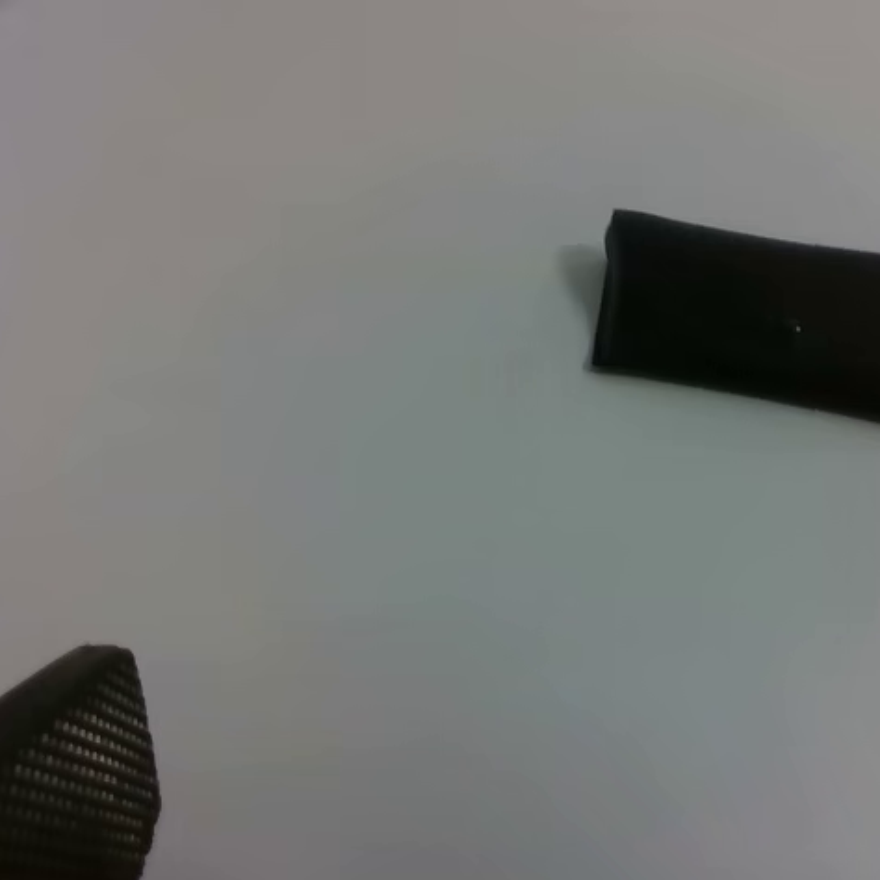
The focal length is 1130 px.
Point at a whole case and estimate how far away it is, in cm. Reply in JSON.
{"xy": [799, 346], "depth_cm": 47.7}
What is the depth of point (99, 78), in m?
0.584
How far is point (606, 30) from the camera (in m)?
0.602
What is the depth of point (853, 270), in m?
0.477
